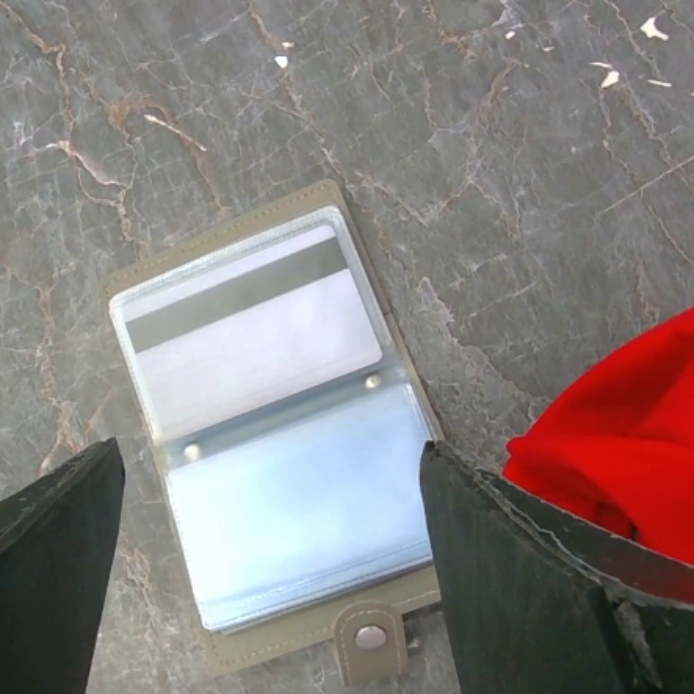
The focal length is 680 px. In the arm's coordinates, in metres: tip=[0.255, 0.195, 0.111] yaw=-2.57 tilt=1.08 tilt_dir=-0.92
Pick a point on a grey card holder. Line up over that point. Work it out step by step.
Grey card holder: pixel (287, 415)
Spot straight below the gripper: (312, 473)
Gap right in the picture ≈ -0.009 m
Gap up in the picture ≈ 0.020 m
Picture right, in the arm's axes = (cos(yaw), sin(yaw)) = (cos(-2.57), sin(-2.57)) = (-0.841, -0.541)
Picture up, in the arm's axes = (-sin(yaw), cos(yaw)) = (0.541, -0.841)
Move = gap right × picture right + gap up × picture up = -0.009 × (-0.841, -0.541) + 0.020 × (0.541, -0.841) = (0.018, -0.012) m
Goal = tip + move = (0.255, 0.195) + (0.018, -0.012) = (0.273, 0.183) m
Distance to move = √(0.018² + (-0.012)²) = 0.022 m
Lined up to begin with (within 0.02 m)? 0.022 ≥ 0.02, so no
